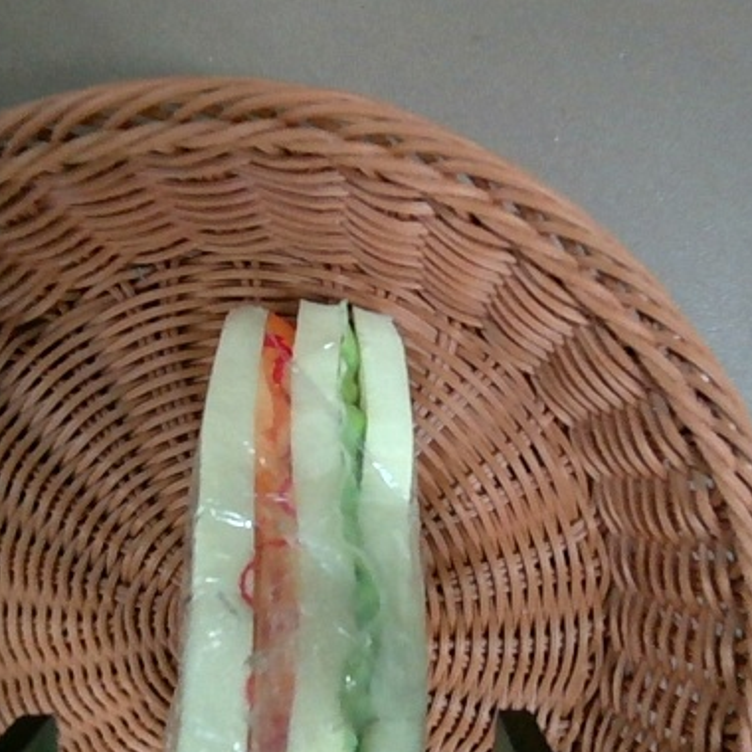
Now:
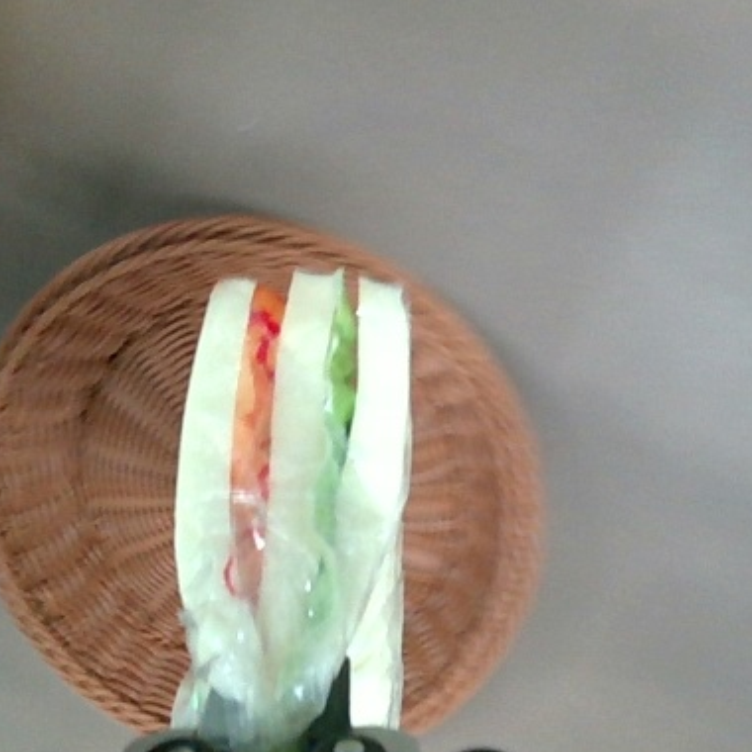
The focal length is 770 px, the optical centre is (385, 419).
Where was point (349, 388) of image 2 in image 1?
moved
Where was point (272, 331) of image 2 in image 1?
moved
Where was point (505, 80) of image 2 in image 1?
out of view
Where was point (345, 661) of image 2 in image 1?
moved
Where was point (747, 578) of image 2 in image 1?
out of view
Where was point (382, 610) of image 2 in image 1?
moved
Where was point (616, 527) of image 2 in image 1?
out of view
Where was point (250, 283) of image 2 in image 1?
moved
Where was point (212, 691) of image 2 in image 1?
moved
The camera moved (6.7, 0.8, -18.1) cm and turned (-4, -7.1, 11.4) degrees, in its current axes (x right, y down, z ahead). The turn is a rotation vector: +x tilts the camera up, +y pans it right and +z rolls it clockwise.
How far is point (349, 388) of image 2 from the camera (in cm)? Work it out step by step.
Match in image 1: it moved, so can't triangulate
Depth by eye ~ 16.4 cm
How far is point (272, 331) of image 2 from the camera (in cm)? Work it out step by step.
Match in image 1: it moved, so can't triangulate
Depth by eye ~ 16.9 cm
